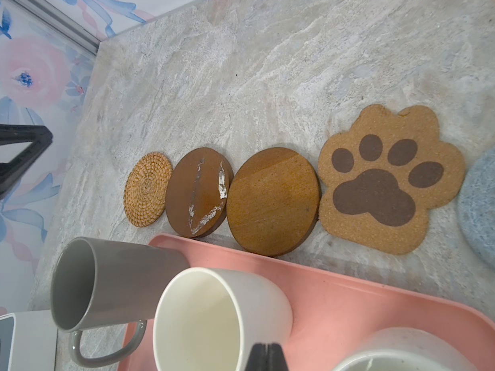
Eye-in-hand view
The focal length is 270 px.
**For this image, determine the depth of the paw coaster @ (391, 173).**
~23.0 centimeters.

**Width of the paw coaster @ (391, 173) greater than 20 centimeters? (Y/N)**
N.

